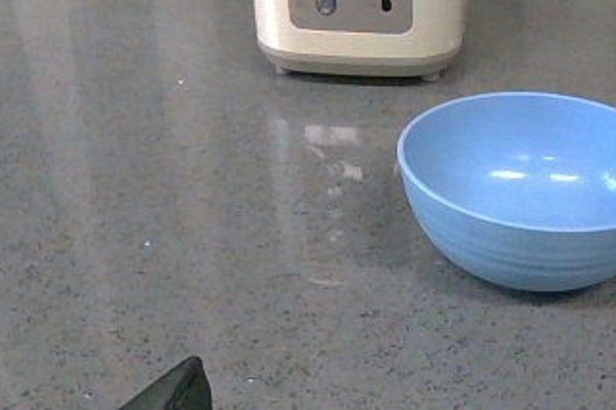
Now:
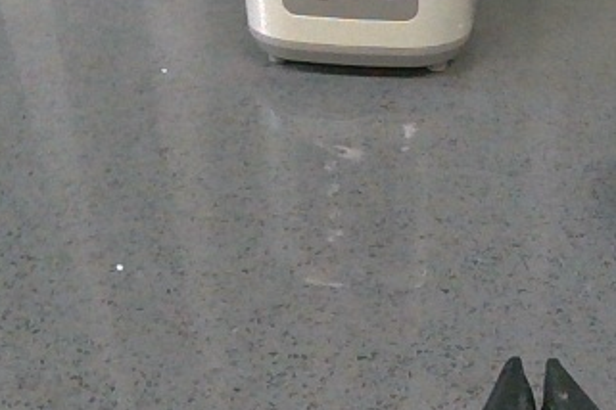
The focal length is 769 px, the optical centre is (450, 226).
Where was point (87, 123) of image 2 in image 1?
[112, 127]
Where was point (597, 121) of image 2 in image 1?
hidden
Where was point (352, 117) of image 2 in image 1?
[353, 120]
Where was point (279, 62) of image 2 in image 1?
[285, 73]
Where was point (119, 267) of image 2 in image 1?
[147, 244]
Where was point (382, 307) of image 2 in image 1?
[382, 275]
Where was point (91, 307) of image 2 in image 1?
[124, 276]
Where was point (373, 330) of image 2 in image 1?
[374, 293]
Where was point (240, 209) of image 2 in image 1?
[254, 197]
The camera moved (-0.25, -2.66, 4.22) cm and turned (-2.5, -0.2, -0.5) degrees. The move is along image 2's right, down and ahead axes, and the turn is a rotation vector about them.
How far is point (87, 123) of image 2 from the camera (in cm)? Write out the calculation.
Same point in image 1: (112, 127)
Lens distortion: small
Without the rotation = (112, 127) rotated by (2.5, 0.2, 0.5) degrees = (114, 90)
Disparity in y = 90 - 123 = -33 px
Pixels from centre = 90 - 226 = -136 px
Depth = (focal length × move down - pixels from centre × move ahead) / disparity = (769 × (-2.66) - (-136) × 4.22) / (-33) = (-2045.54 - (-573.92)) / (-33) = -1471.62 / (-33) = 44.6 cm
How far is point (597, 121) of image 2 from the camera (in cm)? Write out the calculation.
Same point in image 1: hidden, so can't triangulate
Depth by eye ≈ 47.4 cm
